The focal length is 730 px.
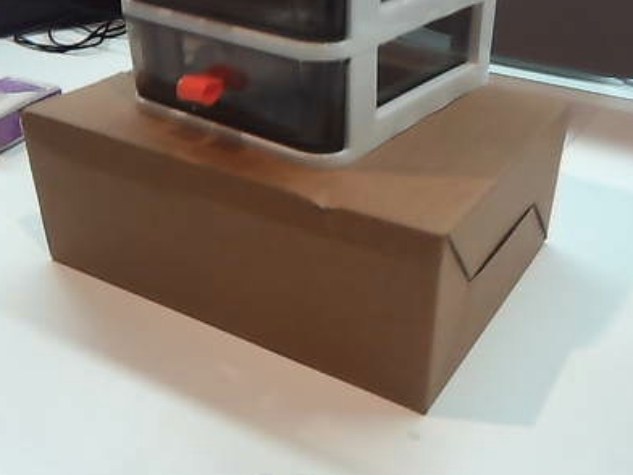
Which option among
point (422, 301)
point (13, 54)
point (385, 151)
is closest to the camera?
point (422, 301)

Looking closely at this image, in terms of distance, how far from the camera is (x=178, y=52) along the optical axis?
1.100ft

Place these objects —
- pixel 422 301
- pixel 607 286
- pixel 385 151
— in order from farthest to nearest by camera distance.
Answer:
pixel 607 286 > pixel 385 151 > pixel 422 301

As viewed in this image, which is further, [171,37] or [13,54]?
[13,54]

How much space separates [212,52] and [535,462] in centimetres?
21.9

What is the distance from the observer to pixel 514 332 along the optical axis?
0.362 metres

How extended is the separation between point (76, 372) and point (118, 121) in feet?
0.390

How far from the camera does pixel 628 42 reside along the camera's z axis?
610 mm

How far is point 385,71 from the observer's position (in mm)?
346

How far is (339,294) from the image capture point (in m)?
0.308

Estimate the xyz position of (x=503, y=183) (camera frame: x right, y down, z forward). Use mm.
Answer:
(83, -24, 322)

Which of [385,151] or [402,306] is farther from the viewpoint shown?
[385,151]

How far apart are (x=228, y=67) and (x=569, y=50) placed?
16.76 inches

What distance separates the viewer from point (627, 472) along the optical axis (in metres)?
0.287

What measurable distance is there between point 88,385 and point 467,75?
245 mm

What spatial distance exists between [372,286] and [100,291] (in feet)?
0.544

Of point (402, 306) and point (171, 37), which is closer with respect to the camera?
point (402, 306)

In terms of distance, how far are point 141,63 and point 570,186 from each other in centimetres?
29.8

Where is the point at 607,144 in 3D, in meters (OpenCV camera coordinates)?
(0.225, -0.072, 0.557)

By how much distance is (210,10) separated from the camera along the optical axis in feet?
1.023

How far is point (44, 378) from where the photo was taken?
0.336 m

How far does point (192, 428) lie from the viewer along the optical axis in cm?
30.9

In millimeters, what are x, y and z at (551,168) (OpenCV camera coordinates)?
(128, -37, 393)
